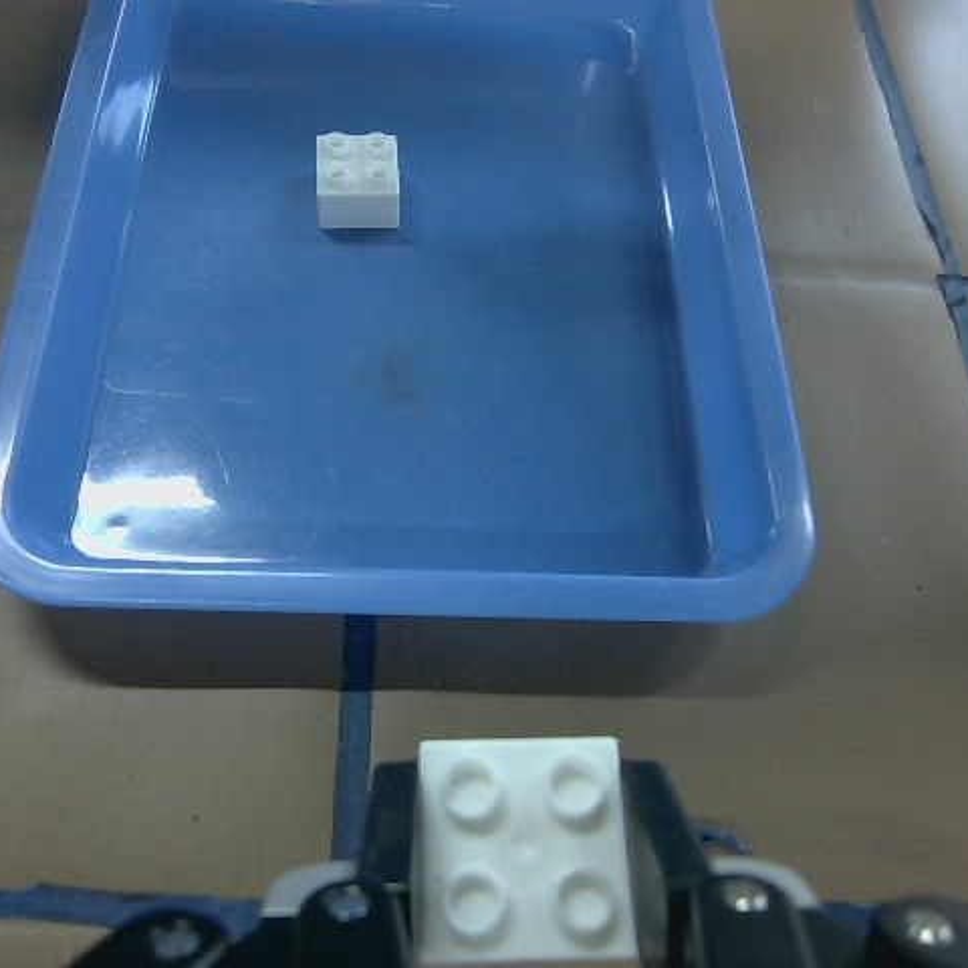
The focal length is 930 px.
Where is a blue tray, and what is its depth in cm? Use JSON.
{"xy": [511, 404], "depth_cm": 34.3}
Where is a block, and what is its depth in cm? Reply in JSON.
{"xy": [519, 817], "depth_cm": 14.6}
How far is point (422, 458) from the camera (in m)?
0.330
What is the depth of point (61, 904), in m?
0.258
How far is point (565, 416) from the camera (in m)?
0.342
